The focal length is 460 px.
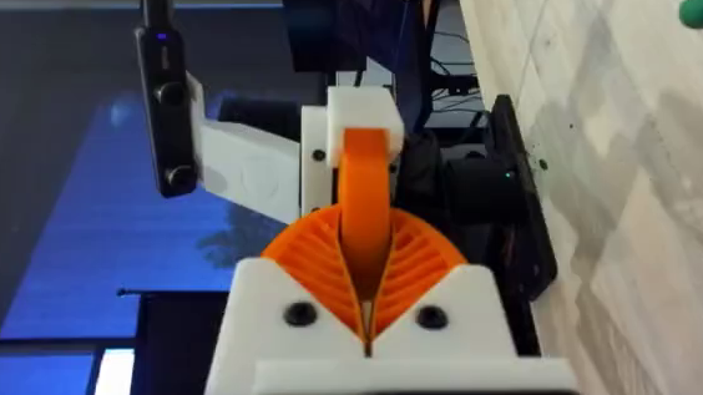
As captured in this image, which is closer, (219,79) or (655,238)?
(655,238)

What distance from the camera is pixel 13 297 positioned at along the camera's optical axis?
86.79 inches

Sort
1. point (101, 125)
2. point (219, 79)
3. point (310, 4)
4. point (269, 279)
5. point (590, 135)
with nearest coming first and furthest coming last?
1. point (269, 279)
2. point (590, 135)
3. point (310, 4)
4. point (101, 125)
5. point (219, 79)

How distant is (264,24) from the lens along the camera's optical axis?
3.02 meters

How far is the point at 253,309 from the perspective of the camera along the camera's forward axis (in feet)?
0.45

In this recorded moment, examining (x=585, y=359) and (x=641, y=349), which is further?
(x=585, y=359)

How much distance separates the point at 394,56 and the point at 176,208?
69.50 inches

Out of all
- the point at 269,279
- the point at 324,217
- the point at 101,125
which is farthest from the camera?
the point at 101,125

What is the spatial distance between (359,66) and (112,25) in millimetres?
1933

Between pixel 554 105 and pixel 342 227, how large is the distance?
0.26 metres

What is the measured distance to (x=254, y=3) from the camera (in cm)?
306.6

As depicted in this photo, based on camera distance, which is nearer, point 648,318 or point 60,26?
point 648,318

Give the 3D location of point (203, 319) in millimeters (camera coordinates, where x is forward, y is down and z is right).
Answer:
(1648, 439, -531)

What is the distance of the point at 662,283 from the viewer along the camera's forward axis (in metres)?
0.24

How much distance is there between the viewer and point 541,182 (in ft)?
1.27

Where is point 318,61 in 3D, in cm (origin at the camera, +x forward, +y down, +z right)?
(190.2, -57.0, -13.9)

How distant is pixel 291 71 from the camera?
284.4 centimetres

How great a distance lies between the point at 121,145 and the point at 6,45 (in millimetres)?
1115

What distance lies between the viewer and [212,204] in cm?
245.2

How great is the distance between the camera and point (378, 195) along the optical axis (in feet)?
0.57

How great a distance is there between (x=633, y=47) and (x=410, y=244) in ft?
0.65

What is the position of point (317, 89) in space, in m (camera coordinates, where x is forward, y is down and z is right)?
(2.742, -0.655, -0.207)

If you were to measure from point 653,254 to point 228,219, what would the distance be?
2.32 metres
